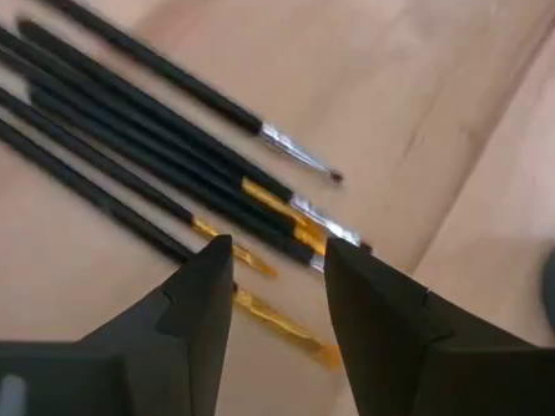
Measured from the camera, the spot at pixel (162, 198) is 13 centimeters away.
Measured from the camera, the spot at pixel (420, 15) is 20 centimeters away.
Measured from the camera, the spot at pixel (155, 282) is 12 centimeters away.
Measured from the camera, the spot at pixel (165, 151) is 13 centimeters away.
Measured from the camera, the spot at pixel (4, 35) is 12 centimeters away.
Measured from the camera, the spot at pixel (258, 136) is 15 centimeters away.
